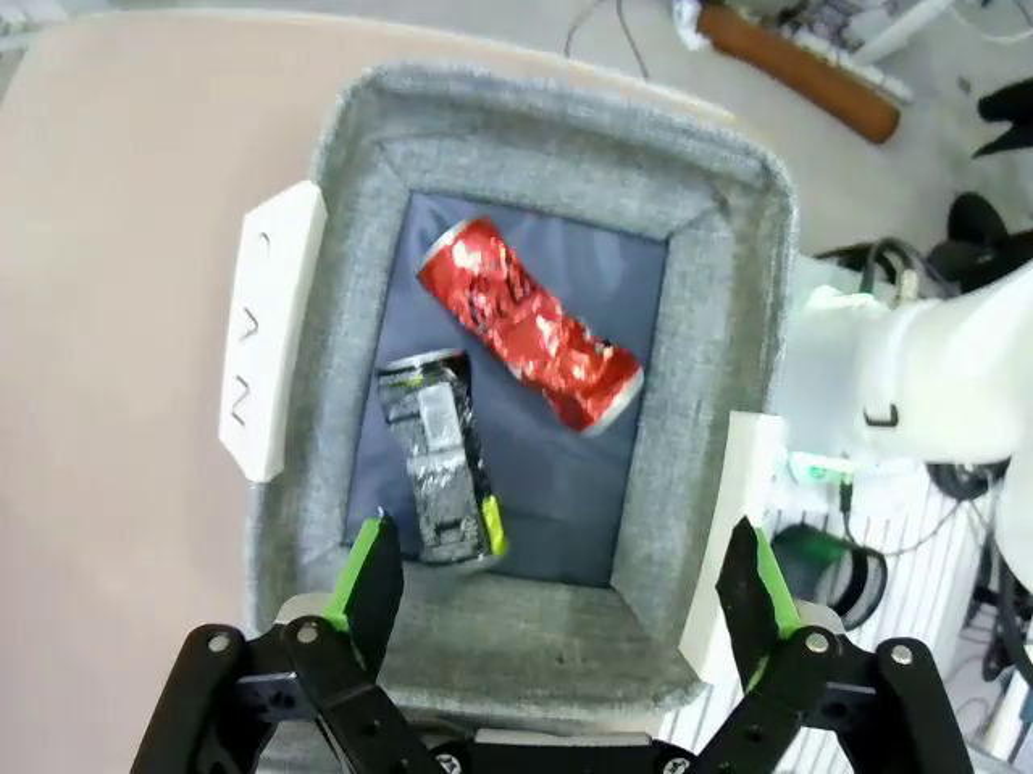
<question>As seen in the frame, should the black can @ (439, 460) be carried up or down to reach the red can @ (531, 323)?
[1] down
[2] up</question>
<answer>2</answer>
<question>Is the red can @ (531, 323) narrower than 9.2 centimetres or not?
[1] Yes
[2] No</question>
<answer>1</answer>
